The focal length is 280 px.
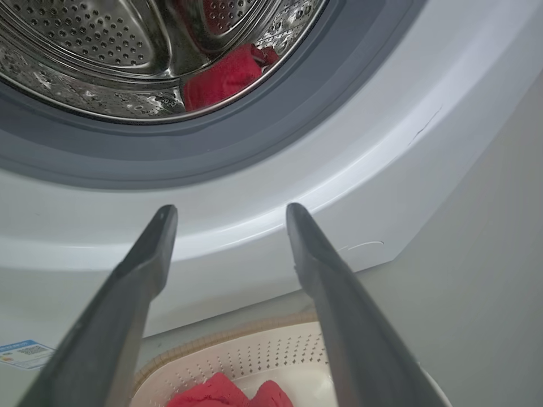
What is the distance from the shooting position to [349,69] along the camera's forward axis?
0.672 ft

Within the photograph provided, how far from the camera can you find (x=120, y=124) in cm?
25.0

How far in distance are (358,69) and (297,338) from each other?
0.994 ft

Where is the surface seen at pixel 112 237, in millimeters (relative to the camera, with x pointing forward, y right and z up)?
(246, -148, -32)

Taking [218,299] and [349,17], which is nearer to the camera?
[349,17]

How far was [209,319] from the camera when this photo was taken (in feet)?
1.480

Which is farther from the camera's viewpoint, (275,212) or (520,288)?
(520,288)

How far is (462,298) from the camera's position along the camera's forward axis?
519 millimetres

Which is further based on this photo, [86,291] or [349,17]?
[86,291]

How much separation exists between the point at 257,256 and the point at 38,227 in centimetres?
21.5

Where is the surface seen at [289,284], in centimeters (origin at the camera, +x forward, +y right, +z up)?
(43.1, 2.5, -12.1)

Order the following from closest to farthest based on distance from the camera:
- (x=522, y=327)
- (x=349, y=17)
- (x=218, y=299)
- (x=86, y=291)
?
(x=349, y=17)
(x=86, y=291)
(x=218, y=299)
(x=522, y=327)

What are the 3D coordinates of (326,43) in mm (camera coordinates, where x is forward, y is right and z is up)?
(224, 43, 127)

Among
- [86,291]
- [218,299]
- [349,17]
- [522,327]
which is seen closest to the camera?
[349,17]

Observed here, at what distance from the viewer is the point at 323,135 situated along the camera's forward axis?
24.8 centimetres

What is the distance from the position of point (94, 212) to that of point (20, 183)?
0.187ft

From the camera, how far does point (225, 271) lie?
32.8 cm

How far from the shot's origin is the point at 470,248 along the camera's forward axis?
585mm

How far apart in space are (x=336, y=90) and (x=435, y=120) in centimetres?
10.0

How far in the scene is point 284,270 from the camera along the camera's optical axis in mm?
386

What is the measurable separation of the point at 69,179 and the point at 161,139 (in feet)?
0.269

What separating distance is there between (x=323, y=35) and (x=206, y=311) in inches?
14.92

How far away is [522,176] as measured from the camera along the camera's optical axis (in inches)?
28.11
